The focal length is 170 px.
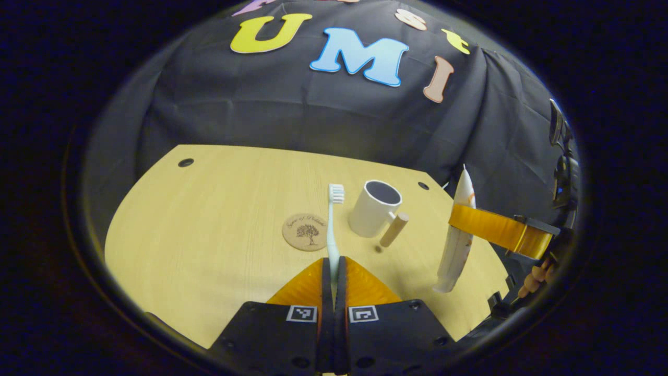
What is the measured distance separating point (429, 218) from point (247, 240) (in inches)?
20.78

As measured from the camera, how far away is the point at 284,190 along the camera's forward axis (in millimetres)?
437

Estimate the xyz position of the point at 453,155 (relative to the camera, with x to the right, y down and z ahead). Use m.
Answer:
(0.784, -0.262, 0.844)

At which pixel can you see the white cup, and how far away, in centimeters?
(373, 208), 31.5 centimeters

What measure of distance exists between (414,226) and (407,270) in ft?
0.562

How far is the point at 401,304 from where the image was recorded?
63 millimetres

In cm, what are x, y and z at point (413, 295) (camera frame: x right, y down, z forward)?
(16.4, 23.9, 24.2)

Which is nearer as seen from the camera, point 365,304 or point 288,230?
point 365,304

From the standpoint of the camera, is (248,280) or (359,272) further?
(248,280)

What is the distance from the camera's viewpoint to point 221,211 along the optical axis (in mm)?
317

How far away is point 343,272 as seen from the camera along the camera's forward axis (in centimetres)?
11.7

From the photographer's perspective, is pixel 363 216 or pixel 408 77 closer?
pixel 363 216

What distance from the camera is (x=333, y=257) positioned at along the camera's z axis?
5.68 inches

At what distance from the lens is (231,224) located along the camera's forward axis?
11.69 inches

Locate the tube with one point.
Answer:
(455, 245)

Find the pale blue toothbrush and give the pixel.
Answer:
(332, 245)

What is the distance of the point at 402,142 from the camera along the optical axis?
0.767 meters

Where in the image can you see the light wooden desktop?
[209,219]

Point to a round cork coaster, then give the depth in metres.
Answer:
[306, 232], 0.332 metres

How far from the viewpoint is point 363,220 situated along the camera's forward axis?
1.119ft

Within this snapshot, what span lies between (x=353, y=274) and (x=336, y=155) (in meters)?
0.710

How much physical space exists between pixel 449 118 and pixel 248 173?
1036 millimetres
